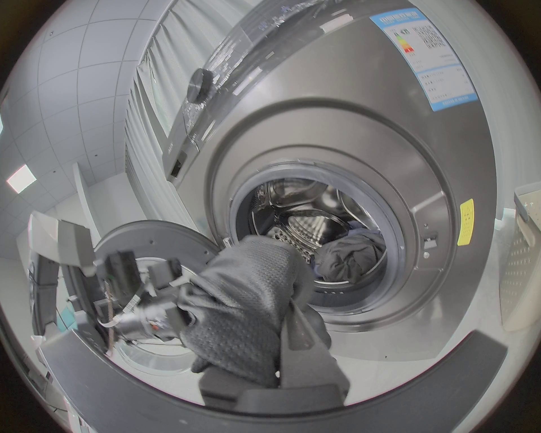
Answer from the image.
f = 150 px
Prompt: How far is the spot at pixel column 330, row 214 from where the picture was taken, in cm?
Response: 47.2 centimeters from the camera.

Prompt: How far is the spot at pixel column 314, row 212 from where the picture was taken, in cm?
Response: 50.9 centimeters from the camera.

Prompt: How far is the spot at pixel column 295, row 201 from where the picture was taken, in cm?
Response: 53.3 centimeters from the camera.

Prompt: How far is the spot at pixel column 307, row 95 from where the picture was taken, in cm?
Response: 12.3 centimeters from the camera.

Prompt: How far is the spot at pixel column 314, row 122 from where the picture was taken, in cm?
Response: 13.9 centimeters from the camera.

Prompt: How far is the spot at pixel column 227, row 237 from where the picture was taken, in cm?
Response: 35.2 centimeters from the camera.

